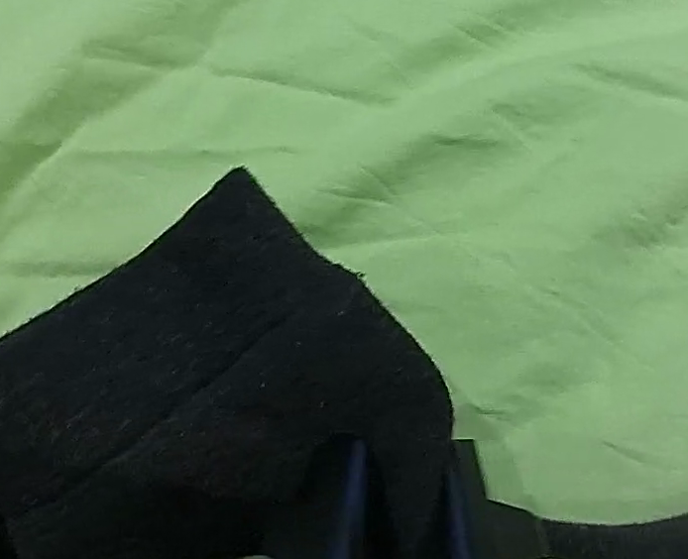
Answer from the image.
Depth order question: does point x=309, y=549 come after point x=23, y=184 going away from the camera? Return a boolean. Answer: false
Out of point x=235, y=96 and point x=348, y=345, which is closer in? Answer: point x=348, y=345
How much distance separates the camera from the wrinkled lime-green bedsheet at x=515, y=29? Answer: about 169 mm
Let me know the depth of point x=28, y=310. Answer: about 181 mm
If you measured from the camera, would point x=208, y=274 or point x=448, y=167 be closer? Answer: point x=208, y=274
